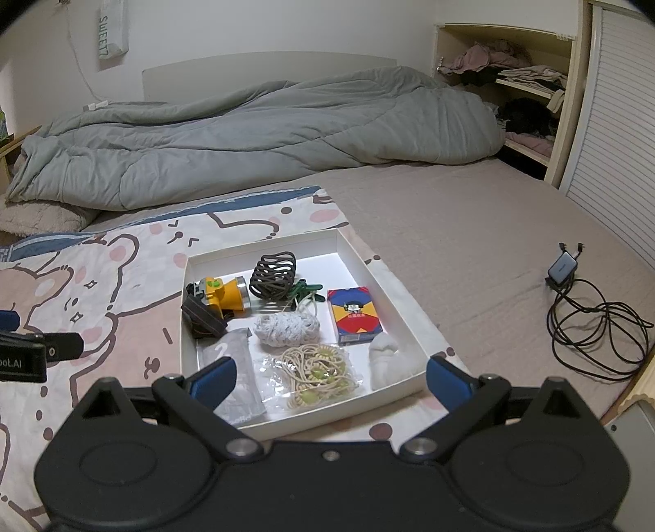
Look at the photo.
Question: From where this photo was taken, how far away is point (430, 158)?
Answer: 95.0 cm

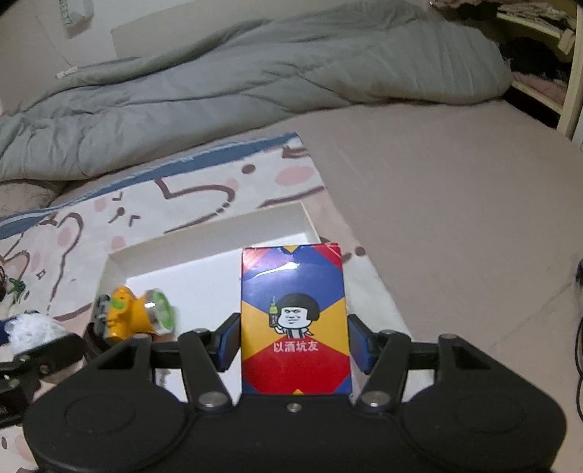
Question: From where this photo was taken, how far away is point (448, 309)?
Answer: 26.9 cm

